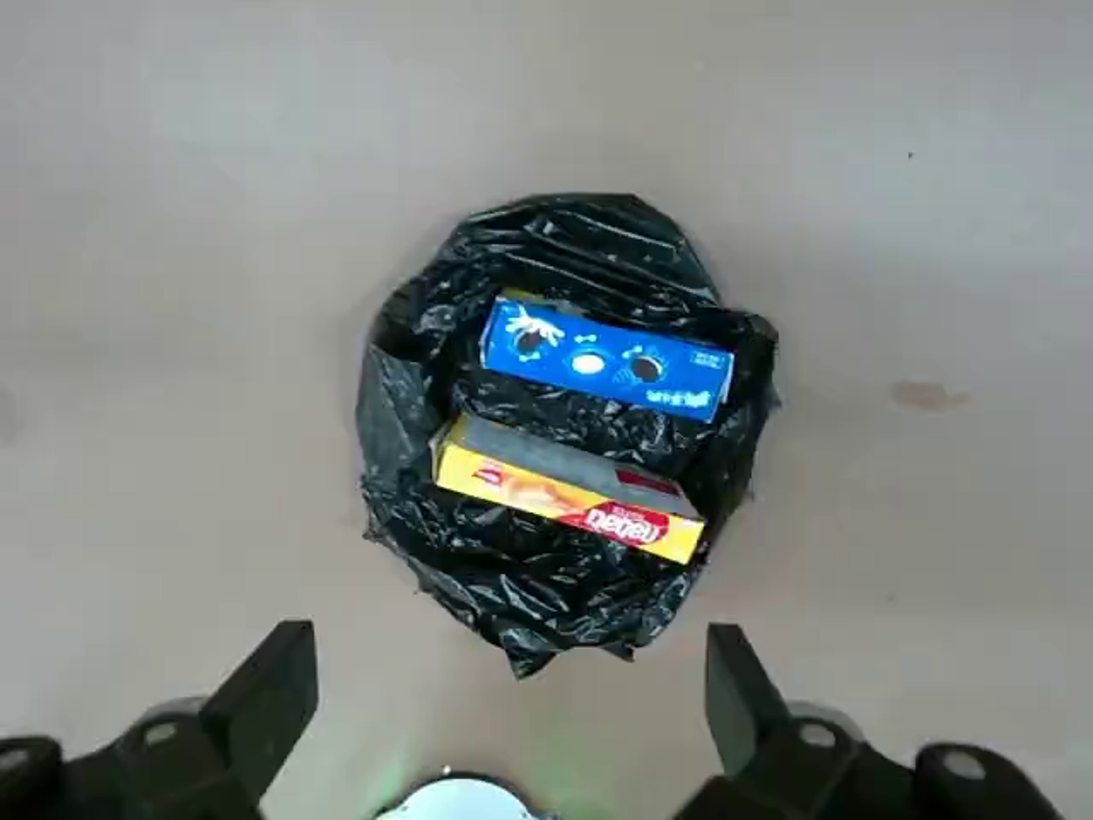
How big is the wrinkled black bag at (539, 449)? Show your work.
Physical span ≈ 33.2 cm
Edges: (418, 577), (706, 274)
Apparent span = √((706 − 418)² + (577 − 274)²) = 418 px
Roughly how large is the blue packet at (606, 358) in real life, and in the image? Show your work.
Physical span ≈ 18.1 cm
Edges: (485, 326), (726, 391)
Apparent span = √((726 − 485)² + (391 − 326)²) = 250 px
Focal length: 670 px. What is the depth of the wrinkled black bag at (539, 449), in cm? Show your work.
Depth = focal length × physical span / apparent span = 670 × 33.2 / 418 = 53.2 cm
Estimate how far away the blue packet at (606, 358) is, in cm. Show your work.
Depth = focal length × physical span / apparent span = 670 × 18.1 / 250 = 48.5 cm
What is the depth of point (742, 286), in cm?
52.1
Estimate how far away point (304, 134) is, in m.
0.477
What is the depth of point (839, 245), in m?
0.512
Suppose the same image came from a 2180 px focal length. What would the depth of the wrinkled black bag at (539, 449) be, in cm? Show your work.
Depth = focal length × physical span / apparent span = 2180 × 33.2 / 418 = 173.1 cm
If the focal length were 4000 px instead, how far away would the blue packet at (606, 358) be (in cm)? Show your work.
Depth = focal length × physical span / apparent span = 4000 × 18.1 / 250 = 289.6 cm
